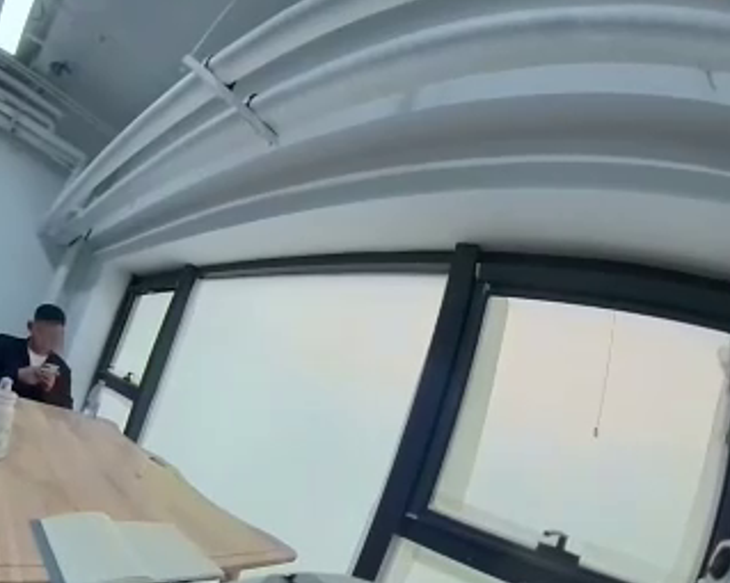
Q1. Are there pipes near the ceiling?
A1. Yes, large pale pipes run along near the ceiling.

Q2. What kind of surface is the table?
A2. The table has a light wooden top.

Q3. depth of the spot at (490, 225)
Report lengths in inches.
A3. Approximately 42.3 in.

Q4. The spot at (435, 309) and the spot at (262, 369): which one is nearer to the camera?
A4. The spot at (435, 309).

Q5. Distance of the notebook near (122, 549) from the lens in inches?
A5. Approximately 13.7 in.

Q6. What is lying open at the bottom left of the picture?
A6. An open notebook

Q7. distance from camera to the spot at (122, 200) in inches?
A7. Approximately 69.8 in.

